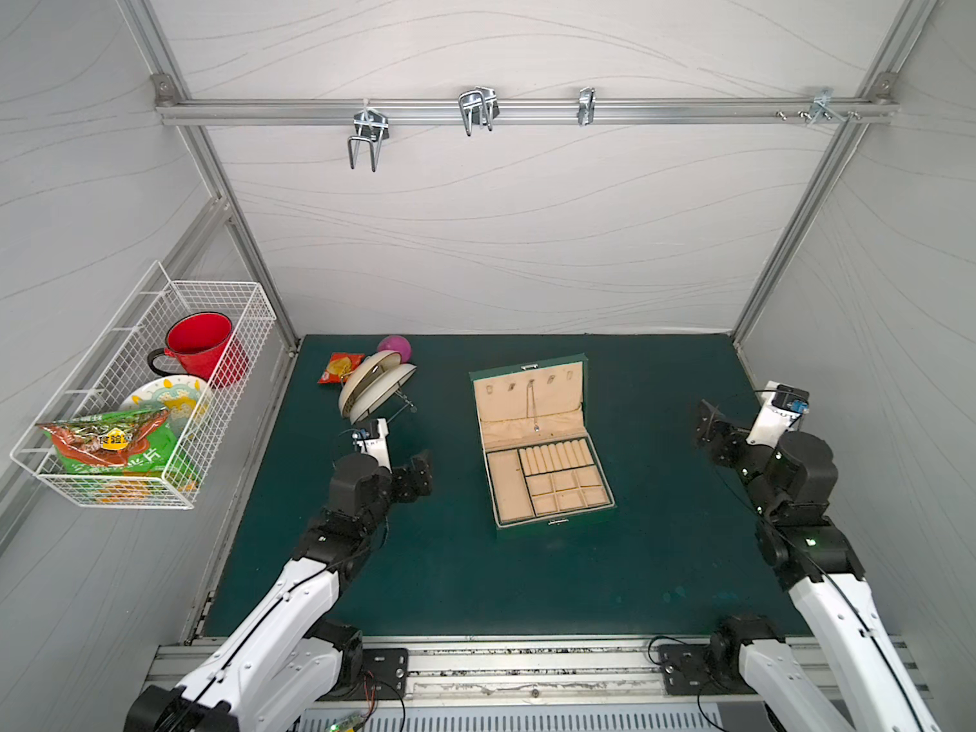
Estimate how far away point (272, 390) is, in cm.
118.4
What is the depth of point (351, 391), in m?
0.914
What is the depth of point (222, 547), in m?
0.937
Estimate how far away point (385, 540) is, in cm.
74.0
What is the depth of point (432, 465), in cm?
80.9
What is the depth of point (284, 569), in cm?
56.3
